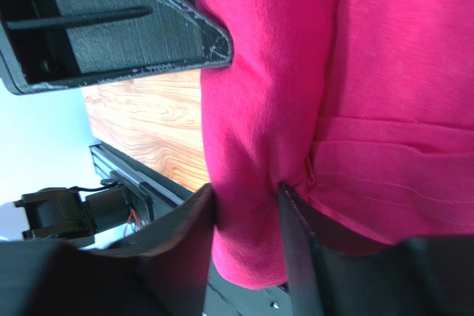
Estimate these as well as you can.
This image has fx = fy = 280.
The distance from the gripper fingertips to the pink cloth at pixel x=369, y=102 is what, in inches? My estimate: 2.8 inches.
